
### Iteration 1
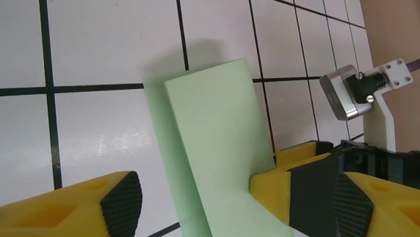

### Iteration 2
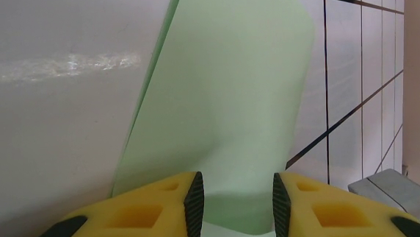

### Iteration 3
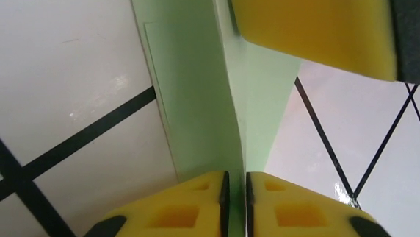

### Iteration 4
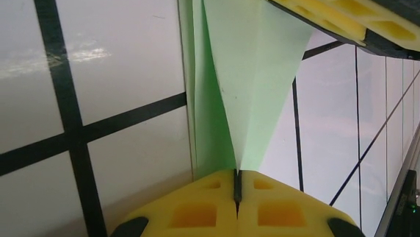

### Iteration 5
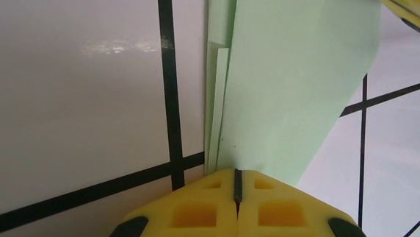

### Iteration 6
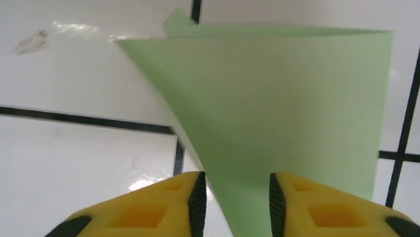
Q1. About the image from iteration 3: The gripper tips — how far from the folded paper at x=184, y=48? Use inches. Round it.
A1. 2 inches

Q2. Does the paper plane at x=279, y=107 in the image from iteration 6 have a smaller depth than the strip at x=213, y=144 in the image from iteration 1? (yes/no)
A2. yes

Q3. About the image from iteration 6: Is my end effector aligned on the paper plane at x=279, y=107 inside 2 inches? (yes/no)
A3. yes

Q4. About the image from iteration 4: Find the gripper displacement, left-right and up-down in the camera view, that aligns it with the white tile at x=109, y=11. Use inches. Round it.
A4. 1 inch left, then 2 inches up

